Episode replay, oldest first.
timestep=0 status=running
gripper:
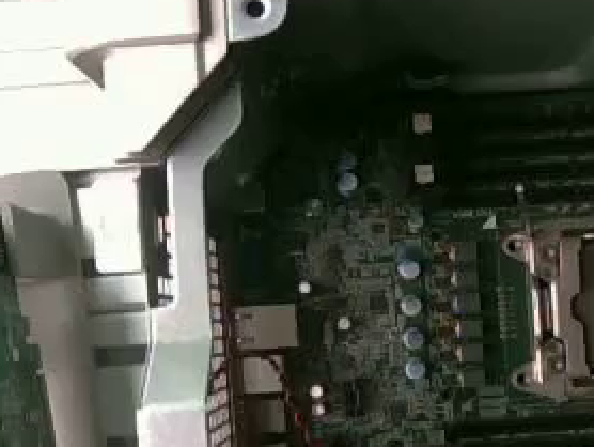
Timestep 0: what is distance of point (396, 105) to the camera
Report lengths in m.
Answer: About 0.356 m.
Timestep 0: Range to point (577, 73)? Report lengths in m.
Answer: About 0.345 m.
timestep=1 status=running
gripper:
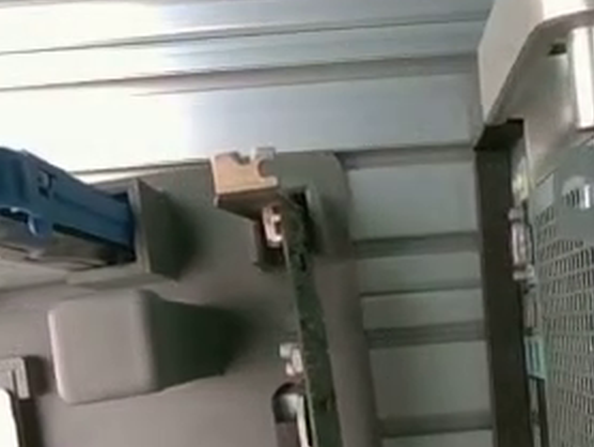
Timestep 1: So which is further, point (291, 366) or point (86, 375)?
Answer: Point (291, 366).
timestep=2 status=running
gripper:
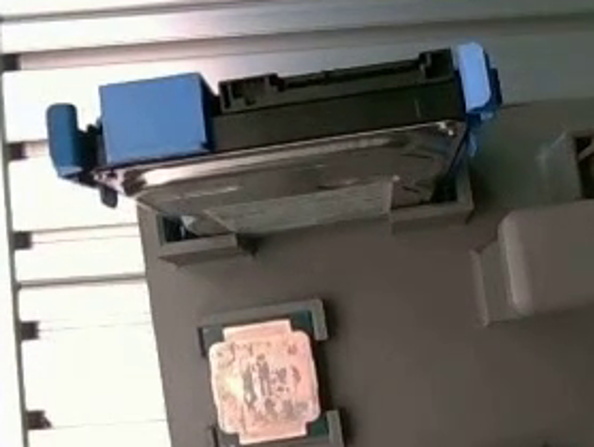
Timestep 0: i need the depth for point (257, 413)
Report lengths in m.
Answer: About 0.334 m.
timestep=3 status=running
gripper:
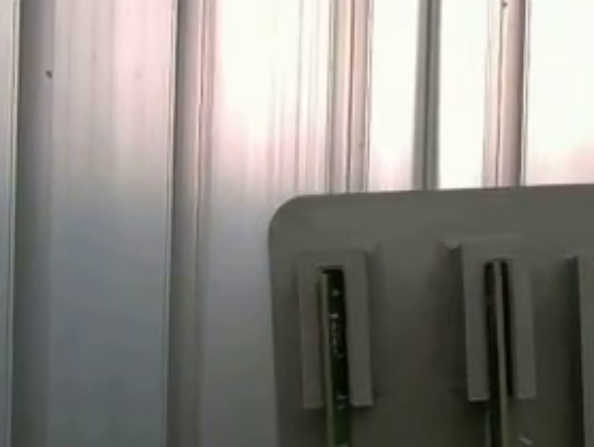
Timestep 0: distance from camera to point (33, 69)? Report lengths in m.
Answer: About 0.399 m.
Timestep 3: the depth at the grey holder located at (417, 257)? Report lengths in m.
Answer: About 0.206 m.
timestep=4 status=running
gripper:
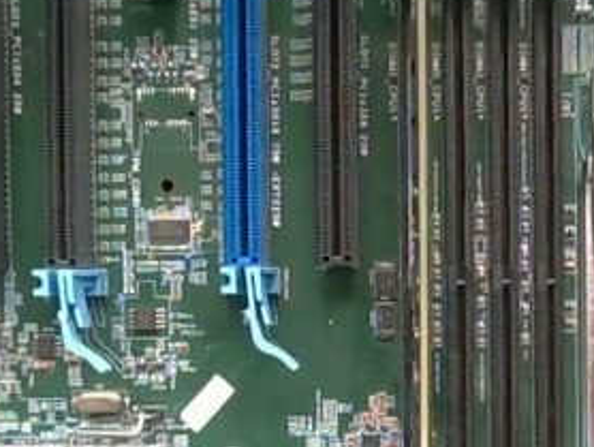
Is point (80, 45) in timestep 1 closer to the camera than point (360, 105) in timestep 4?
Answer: No.
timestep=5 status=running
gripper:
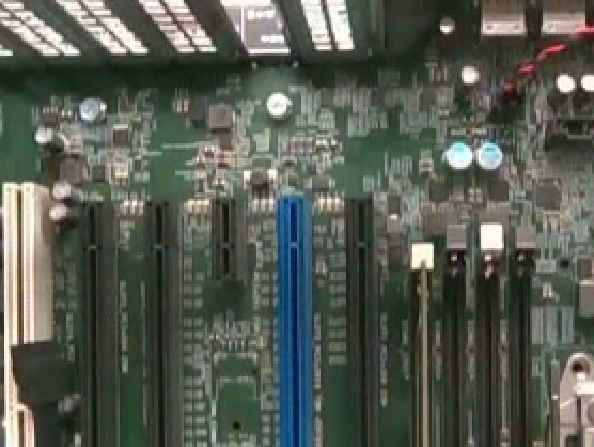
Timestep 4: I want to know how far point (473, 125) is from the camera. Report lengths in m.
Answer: About 0.196 m.
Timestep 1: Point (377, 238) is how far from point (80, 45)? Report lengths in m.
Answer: About 0.158 m.
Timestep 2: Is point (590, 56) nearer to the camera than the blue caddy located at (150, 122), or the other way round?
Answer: The blue caddy located at (150, 122).
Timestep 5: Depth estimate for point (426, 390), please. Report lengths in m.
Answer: About 0.254 m.
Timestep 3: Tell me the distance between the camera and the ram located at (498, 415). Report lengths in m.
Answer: About 0.176 m.
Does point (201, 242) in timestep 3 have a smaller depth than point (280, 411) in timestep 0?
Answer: Yes.
